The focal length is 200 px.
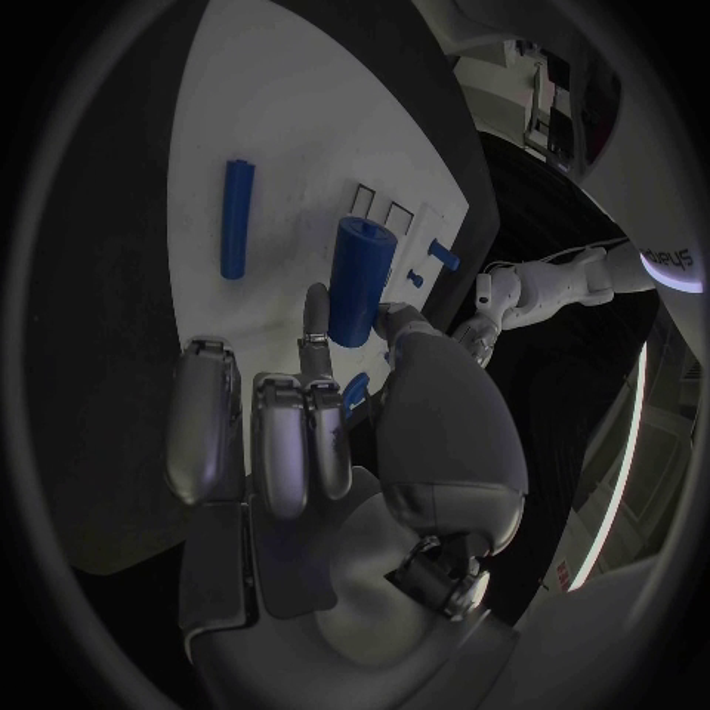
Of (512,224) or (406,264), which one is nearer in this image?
(406,264)

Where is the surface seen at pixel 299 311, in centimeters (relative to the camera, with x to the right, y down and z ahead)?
(-4.3, -2.9, 16.6)

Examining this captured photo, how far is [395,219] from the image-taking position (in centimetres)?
15.5

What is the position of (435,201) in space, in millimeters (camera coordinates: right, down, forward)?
(105, -150, 205)

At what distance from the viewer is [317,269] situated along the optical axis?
15.5 cm

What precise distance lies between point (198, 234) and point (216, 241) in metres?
0.011

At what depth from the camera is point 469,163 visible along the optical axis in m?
0.209

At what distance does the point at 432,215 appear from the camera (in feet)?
0.686

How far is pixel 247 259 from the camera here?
111 millimetres

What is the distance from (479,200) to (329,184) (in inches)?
14.04

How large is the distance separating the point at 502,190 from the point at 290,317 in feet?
4.690

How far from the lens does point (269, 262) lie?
4.84 inches

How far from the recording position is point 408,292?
0.280 meters

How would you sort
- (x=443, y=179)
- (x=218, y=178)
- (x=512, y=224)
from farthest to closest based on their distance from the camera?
(x=512, y=224) → (x=443, y=179) → (x=218, y=178)

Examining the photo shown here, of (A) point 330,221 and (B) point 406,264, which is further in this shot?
(B) point 406,264

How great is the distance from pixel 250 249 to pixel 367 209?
0.299 ft

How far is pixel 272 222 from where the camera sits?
0.356ft

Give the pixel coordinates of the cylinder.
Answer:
(355, 280)
